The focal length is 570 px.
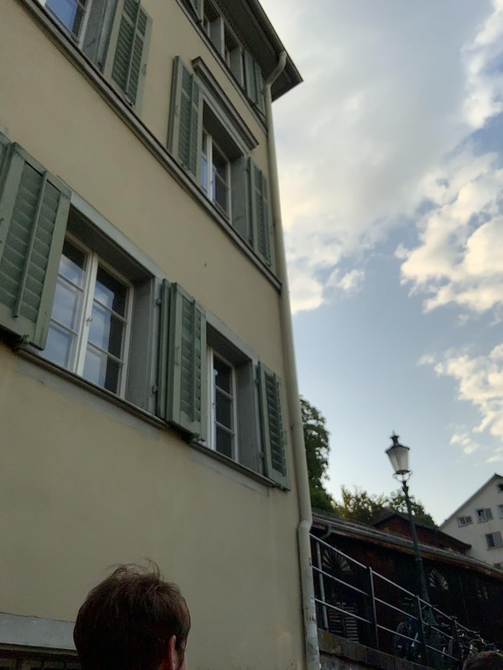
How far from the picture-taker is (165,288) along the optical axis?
14.5 feet

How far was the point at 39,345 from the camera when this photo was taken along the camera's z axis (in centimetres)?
306

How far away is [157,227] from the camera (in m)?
4.74

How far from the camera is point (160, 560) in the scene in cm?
348

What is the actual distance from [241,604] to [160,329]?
2.12 metres

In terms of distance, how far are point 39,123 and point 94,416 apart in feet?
6.51

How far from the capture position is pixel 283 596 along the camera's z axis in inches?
195

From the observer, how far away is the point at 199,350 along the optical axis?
180 inches

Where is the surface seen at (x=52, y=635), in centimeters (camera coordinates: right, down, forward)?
(-91, 137, 256)

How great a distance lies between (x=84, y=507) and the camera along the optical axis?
306 centimetres

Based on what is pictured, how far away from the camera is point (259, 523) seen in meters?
4.79

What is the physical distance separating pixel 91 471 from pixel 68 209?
1714 millimetres

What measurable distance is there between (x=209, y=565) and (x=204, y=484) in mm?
572

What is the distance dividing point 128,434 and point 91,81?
285cm

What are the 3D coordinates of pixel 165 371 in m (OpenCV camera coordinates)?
(-0.64, 0.28, 4.11)

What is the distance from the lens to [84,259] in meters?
4.18

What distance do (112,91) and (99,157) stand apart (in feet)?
2.69

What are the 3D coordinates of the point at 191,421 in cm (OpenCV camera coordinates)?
(-46, 66, 420)
